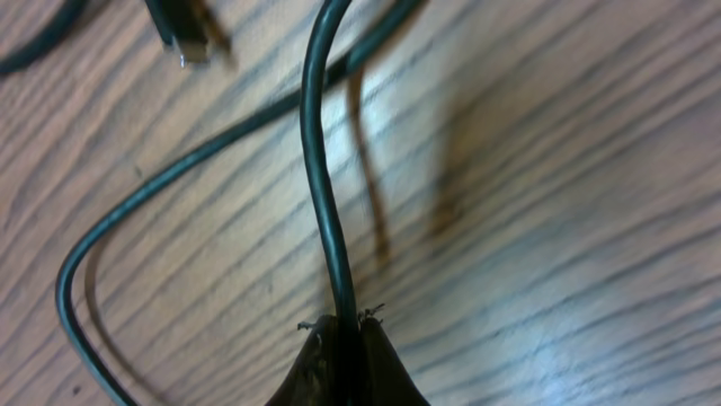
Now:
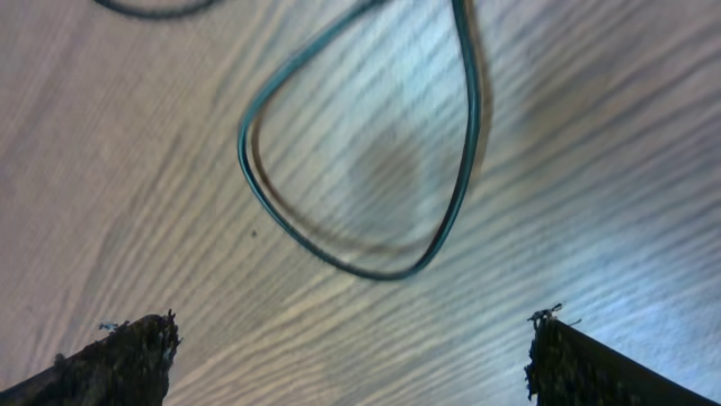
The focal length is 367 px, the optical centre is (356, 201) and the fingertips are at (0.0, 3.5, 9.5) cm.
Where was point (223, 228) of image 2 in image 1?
[31, 377]
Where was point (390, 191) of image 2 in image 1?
[265, 356]
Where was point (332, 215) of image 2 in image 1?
[186, 380]
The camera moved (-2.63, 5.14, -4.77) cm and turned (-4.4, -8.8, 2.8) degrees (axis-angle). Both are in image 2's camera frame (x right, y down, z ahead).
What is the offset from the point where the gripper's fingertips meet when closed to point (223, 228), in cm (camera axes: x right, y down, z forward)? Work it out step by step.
Match in image 1: (31, 377)
Lens distortion: small
Corrected for the turn = (31, 377) rotated by (4.4, 8.8, -2.8) degrees = (135, 339)
Parallax in y = 339 − 228 = 111 px
Pixels from centre = 339 − 201 = 138 px
Depth = (focal length × move down − pixels from centre × move ahead) ÷ parallax = (367 × 5.14 − 138 × (-4.77)) ÷ 111 = (1886.38 − (-658.26)) ÷ 111 = 2544.64 ÷ 111 = 22.9 cm
Right of the camera = (x − centre x) × depth ÷ focal length = (223 − 356) × 22.9 ÷ 367 = -8.3 cm
Down from the camera = (y − centre y) × depth ÷ focal length = (228 − 201) × 22.9 ÷ 367 = 1.7 cm
Offset = (right, down, depth) − fingertips = (-8.3, 1.7, 22.9) − (0.0, 3.5, 9.5) = (-8.3, -1.8, 13.4) cm
Between the fingers? no
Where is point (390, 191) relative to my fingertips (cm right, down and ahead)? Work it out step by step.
Match in image 1: (265, 356)
Lens distortion: small
Corrected for the turn = (265, 356) rotated by (4.4, 8.8, -2.8) degrees = (331, 323)
Parallax in y = 323 − 191 = 132 px
Pixels from centre = 323 − 201 = 122 px
Depth = (focal length × move down − pixels from centre × move ahead) ÷ parallax = (367 × 5.14 − 122 × (-4.77)) ÷ 132 = (1886.38 − (-581.94)) ÷ 132 = 2468.32 ÷ 132 = 18.7 cm
Right of the camera = (x − centre x) × depth ÷ focal length = (390 − 356) × 18.7 ÷ 367 = 1.7 cm
Down from the camera = (y − centre y) × depth ÷ focal length = (191 − 201) × 18.7 ÷ 367 = -0.5 cm
Offset = (right, down, depth) − fingertips = (1.7, -0.5, 18.7) − (0.0, 3.5, 9.5) = (1.7, -4.0, 9.2) cm
Between the fingers? no
